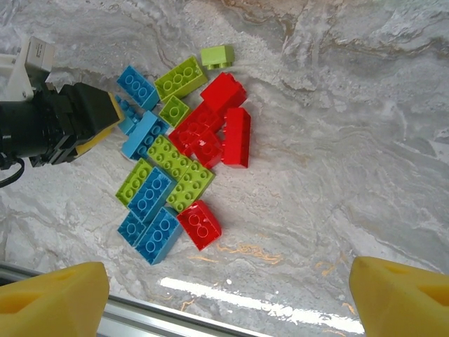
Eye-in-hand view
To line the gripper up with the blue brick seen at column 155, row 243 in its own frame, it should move 3.3 inches left and 5.8 inches down.
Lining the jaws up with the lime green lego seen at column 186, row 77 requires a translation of 1.9 inches left and 1.1 inches up.
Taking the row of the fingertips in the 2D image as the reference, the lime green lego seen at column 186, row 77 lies above it.
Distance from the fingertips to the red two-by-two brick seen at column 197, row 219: 8.8 inches.
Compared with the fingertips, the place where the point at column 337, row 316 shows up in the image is lower.
